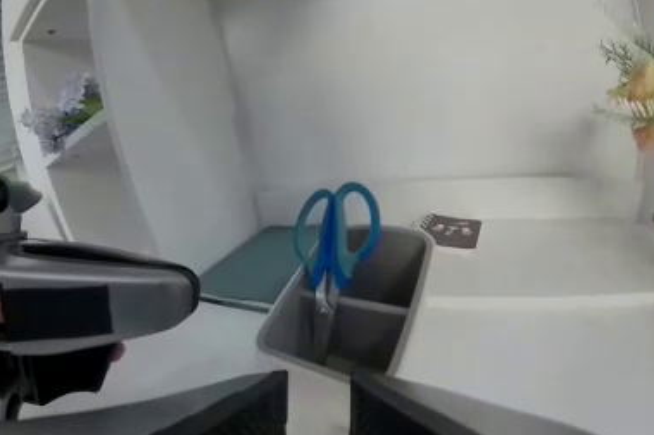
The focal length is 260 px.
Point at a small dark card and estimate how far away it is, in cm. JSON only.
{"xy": [449, 233], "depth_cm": 32.6}
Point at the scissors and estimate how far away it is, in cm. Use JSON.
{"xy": [332, 263], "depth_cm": 17.6}
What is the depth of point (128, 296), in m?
0.085
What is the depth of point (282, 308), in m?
0.173
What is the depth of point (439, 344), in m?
0.201
